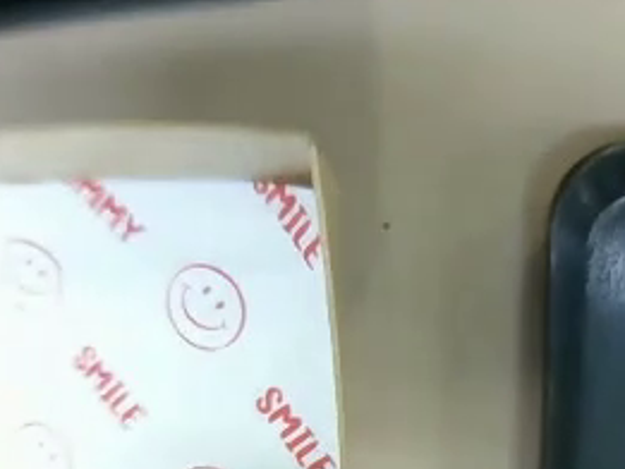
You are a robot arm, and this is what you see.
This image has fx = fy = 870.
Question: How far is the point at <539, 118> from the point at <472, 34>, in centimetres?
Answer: 4.0 cm

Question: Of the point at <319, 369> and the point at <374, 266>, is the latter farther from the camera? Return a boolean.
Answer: True

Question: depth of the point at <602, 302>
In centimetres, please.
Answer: 31.5 cm

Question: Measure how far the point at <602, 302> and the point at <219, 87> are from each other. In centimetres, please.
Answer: 16.7 cm

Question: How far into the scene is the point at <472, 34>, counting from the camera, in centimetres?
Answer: 31.6 cm

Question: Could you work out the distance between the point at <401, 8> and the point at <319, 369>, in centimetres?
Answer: 19.6 cm

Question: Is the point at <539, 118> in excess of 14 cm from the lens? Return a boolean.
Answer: True

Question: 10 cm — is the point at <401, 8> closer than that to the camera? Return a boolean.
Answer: False

